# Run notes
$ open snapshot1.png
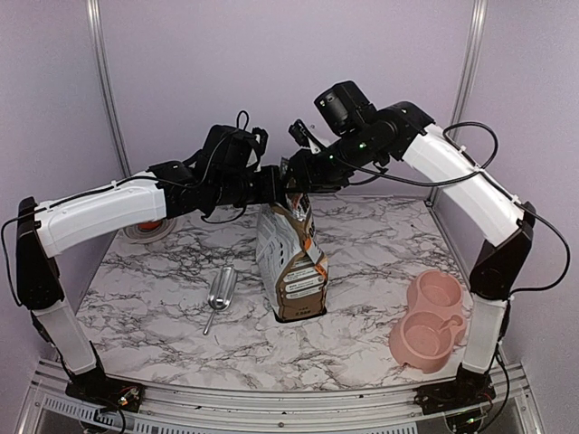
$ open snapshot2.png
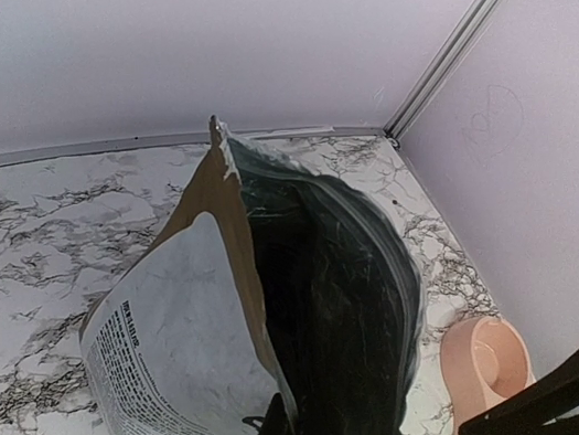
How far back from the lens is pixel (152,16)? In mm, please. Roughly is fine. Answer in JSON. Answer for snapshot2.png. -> {"value_mm": 381}
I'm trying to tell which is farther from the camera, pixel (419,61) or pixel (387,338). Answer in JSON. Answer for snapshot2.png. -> {"value": "pixel (419,61)"}
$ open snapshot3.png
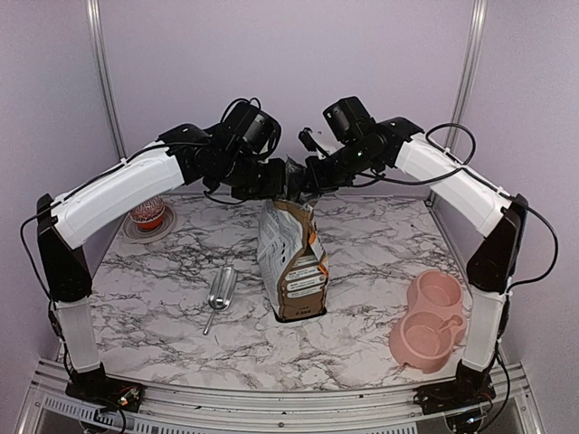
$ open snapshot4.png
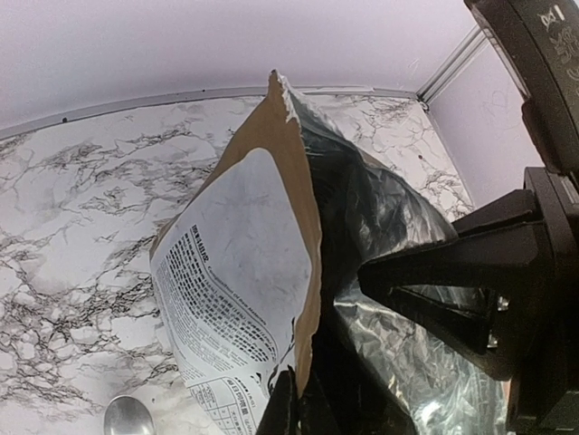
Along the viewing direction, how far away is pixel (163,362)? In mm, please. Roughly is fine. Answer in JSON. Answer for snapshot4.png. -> {"value_mm": 316}
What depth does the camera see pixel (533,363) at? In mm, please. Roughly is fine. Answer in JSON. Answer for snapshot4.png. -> {"value_mm": 81}
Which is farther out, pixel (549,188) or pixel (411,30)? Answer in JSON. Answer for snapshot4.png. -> {"value": "pixel (411,30)"}
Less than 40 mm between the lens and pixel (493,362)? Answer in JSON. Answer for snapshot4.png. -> {"value": false}
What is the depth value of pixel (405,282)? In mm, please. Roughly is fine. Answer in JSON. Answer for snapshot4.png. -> {"value_mm": 113}
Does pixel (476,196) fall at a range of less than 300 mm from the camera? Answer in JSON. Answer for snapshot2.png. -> {"value": false}
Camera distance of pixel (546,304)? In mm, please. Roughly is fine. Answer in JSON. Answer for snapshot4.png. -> {"value_mm": 69}
